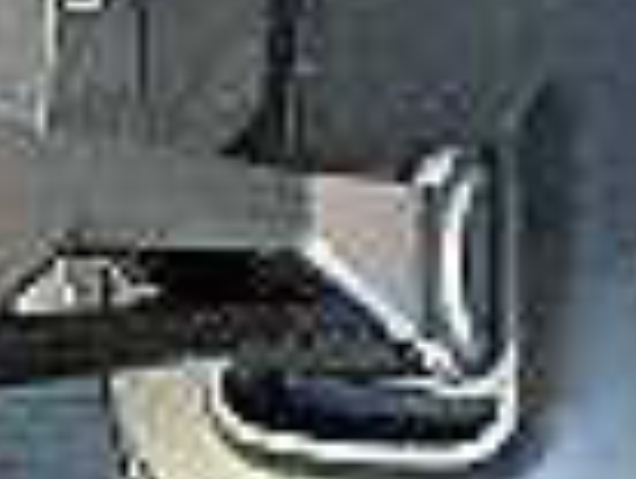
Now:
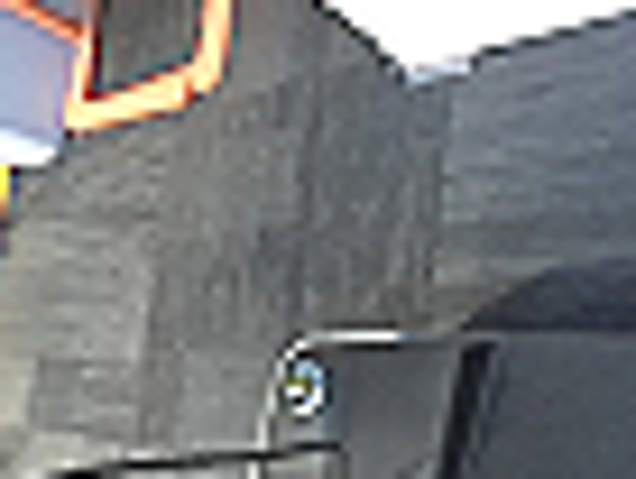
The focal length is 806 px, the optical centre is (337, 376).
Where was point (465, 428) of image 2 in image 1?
out of view
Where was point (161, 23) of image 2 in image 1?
out of view
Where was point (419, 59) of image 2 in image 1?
out of view
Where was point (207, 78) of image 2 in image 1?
out of view
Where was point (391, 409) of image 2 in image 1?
out of view
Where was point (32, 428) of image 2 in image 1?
out of view
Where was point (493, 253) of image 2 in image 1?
out of view
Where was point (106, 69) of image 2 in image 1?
out of view
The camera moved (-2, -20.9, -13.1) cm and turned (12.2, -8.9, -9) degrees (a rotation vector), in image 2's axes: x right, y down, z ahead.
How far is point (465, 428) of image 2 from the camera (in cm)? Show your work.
Match in image 1: out of view, so can't triangulate
Estimated depth ≈ 74.7 cm
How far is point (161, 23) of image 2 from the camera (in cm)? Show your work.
Match in image 1: out of view, so can't triangulate
Estimated depth ≈ 156.0 cm
